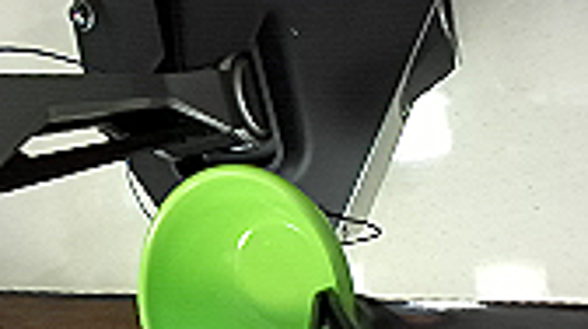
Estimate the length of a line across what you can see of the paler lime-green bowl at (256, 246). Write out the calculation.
True size ≈ 10.6 cm
Edge pixels: (145, 246), (341, 246)
Apparent size = 341 - 145 = 196 px
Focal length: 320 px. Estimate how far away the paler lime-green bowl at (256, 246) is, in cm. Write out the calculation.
Depth = focal length × true size / apparent size = 320 × 10.6 / 196 = 17.3 cm
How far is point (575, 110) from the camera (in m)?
0.579
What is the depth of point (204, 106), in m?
0.361
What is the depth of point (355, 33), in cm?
40.0
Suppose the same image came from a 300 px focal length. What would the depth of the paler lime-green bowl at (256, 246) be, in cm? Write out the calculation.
Depth = focal length × true size / apparent size = 300 × 10.6 / 196 = 16.2 cm
